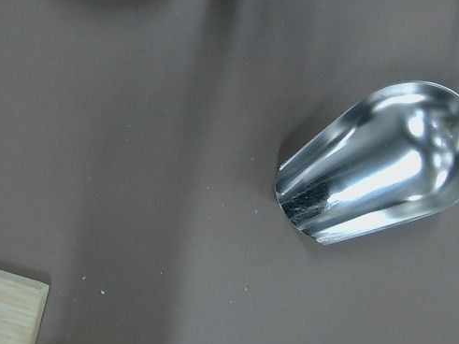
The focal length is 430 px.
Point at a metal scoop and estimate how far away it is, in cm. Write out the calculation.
Location: (401, 156)
Edge pixels: (369, 97), (405, 221)
Apparent size = √((405 - 369)² + (221 - 97)²) = 129 px
True size ≈ 9.6 cm
Depth = focal length × true size / apparent size = 430 × 9.6 / 129 = 32.0 cm
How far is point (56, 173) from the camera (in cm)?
36.0
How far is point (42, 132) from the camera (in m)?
0.362
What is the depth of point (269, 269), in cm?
34.8
